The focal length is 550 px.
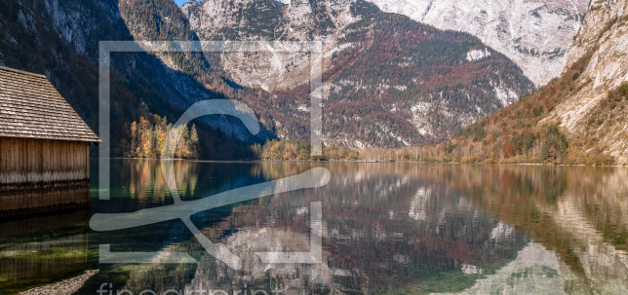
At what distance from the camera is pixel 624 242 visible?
949 inches

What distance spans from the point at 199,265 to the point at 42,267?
16.4 feet

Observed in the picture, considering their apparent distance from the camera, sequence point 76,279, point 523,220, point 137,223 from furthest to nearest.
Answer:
point 523,220 > point 137,223 > point 76,279

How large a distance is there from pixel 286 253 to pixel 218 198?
80.8ft

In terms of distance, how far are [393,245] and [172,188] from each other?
3352cm

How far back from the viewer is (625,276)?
17.6 m

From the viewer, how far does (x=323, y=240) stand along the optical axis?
23916 mm

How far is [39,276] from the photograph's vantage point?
13786 millimetres

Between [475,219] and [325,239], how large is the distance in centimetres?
1191

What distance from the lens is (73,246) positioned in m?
18.6

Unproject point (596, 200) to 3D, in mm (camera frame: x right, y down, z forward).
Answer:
(20592, 4111, 46205)

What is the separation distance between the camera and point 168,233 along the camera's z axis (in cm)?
2425

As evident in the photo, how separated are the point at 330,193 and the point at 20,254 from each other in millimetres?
37549

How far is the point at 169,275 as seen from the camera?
15.9 meters

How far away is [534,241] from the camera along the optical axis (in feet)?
80.9

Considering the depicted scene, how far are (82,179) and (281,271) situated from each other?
1630 cm

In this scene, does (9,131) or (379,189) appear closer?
(9,131)

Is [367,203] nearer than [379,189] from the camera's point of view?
Yes

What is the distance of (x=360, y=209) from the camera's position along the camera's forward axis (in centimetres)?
3774

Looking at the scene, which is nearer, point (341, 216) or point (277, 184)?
point (341, 216)

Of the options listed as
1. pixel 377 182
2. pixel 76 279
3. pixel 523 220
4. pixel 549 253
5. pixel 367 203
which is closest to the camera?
pixel 76 279

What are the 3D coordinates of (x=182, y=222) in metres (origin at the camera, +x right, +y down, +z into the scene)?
(-6.95, 3.96, 28.29)

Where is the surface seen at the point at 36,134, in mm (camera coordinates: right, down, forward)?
(-13115, -639, 24381)
